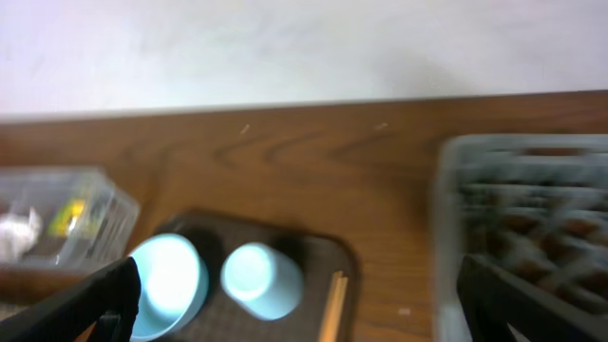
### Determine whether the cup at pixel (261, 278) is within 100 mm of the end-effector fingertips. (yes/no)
no

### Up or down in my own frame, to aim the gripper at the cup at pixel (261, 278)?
down

